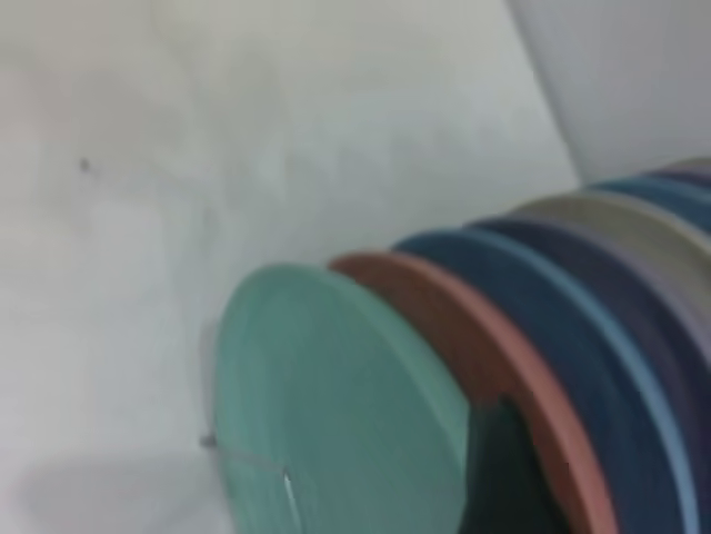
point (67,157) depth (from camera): 353 millimetres
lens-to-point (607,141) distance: 525 millimetres
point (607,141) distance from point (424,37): 167 millimetres
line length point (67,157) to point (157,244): 63 millimetres
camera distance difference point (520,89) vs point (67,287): 159 millimetres
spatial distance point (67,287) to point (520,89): 342 millimetres
